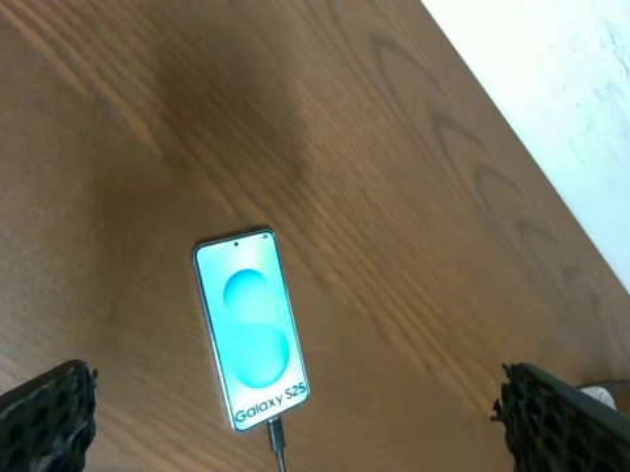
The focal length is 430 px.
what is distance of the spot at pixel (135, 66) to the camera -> The depth is 30.2 cm.
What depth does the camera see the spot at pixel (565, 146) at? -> 57.3 cm or so.
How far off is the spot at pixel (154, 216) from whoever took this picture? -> About 30.2 cm.
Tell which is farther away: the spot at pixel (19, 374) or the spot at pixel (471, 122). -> That's the spot at pixel (471, 122).
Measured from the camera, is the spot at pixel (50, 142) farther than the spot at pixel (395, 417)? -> No.
